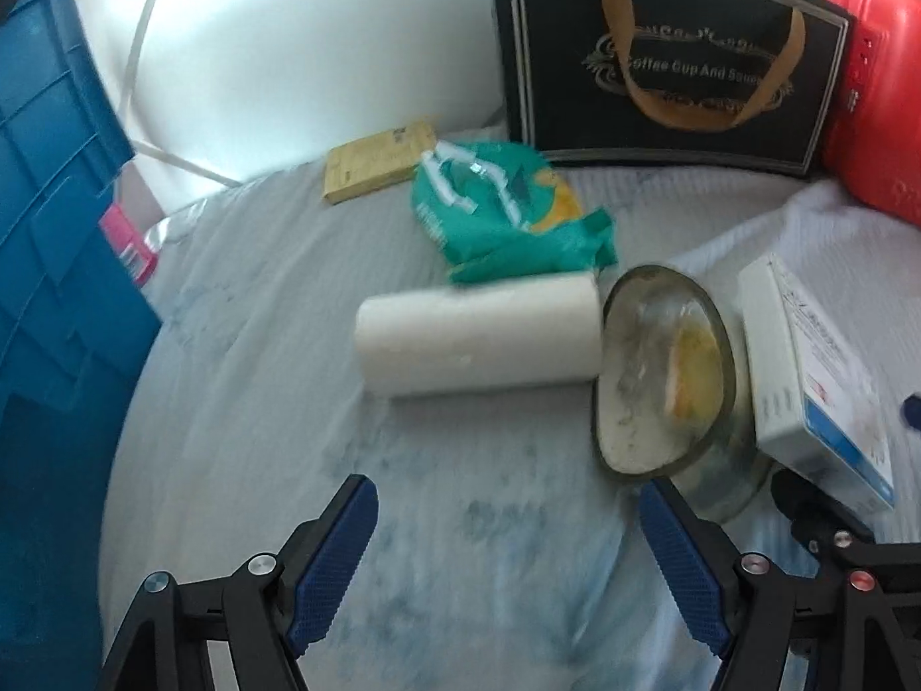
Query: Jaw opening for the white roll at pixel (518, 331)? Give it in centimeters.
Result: roughly 4.4 centimeters
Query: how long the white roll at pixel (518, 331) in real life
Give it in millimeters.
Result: roughly 101 millimeters
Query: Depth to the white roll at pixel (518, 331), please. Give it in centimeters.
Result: roughly 16.1 centimeters
